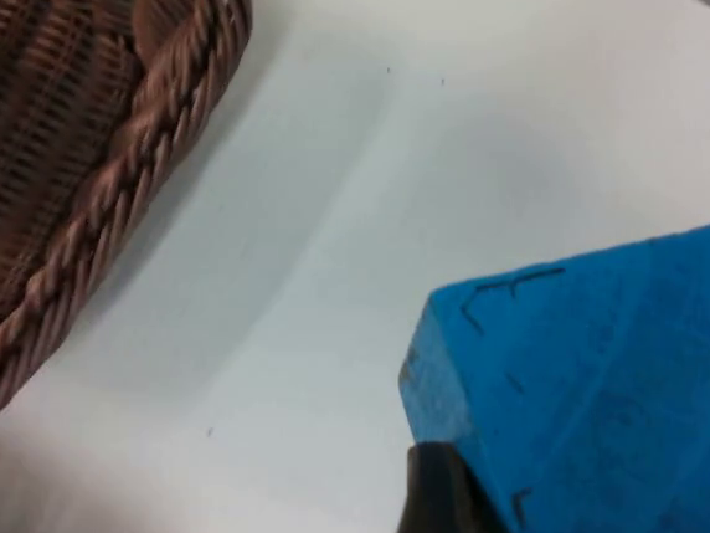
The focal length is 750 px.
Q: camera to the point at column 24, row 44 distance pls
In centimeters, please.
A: Roughly 30.7 centimeters.
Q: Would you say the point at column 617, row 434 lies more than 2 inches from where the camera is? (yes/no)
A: Yes.
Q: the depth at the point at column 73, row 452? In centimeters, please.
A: It's 29.8 centimeters away.
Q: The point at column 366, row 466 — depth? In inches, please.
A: Maybe 11.8 inches.
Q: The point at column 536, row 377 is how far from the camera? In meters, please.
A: The depth is 0.105 meters.
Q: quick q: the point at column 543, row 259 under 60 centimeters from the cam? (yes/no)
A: Yes.
